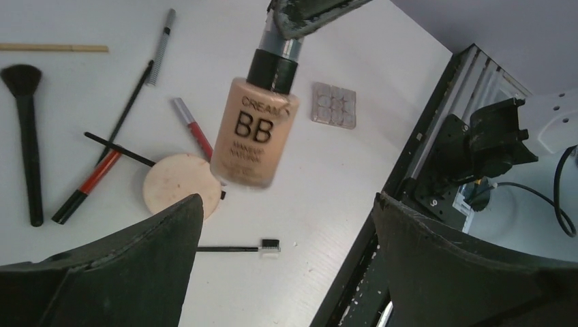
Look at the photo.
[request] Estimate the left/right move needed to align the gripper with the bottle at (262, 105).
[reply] Left: 12 mm.
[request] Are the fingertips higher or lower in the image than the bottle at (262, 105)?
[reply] Lower.
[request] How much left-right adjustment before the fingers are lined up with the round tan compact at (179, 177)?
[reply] Left: 129 mm.
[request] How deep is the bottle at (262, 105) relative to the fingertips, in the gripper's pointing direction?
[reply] Roughly 29 mm.
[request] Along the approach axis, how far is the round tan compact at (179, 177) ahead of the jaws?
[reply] Roughly 127 mm.
